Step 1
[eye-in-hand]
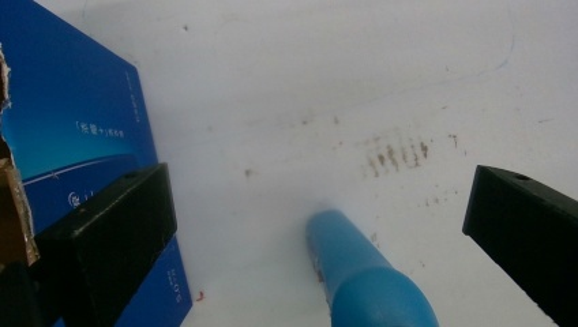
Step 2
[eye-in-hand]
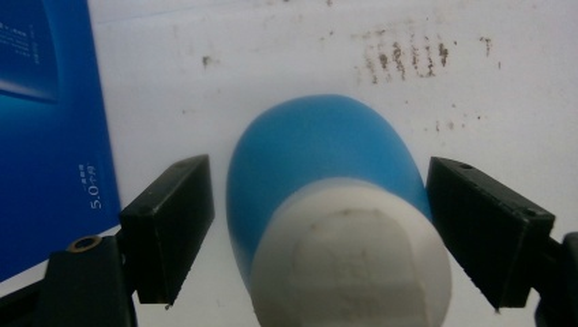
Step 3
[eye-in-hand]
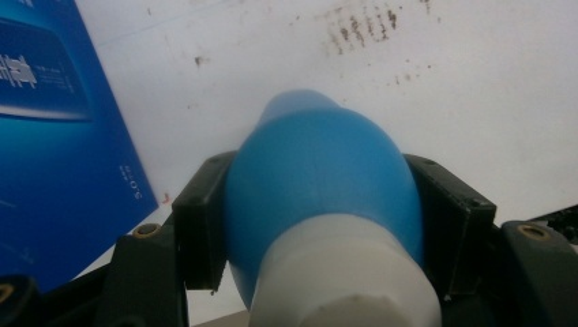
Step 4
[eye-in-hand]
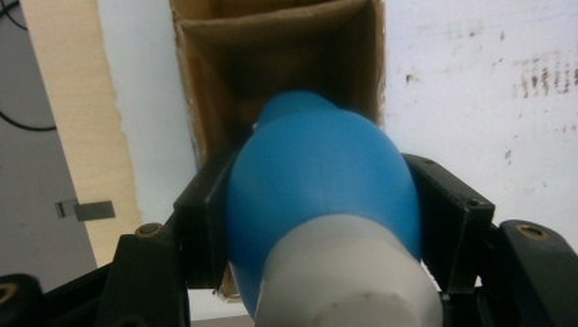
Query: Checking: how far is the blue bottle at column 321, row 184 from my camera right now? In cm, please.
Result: Close to 7.1 cm.
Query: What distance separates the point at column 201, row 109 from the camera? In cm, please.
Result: 15.6 cm or so.
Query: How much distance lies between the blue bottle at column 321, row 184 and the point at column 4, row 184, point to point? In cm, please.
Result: That's roughly 135.5 cm.
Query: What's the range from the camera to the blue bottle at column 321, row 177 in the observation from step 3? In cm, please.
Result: Roughly 7.4 cm.
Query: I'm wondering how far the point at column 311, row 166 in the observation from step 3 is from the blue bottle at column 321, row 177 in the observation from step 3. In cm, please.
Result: The distance is about 0.4 cm.
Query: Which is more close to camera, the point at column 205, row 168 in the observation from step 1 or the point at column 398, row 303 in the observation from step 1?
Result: I'd say the point at column 398, row 303 in the observation from step 1.
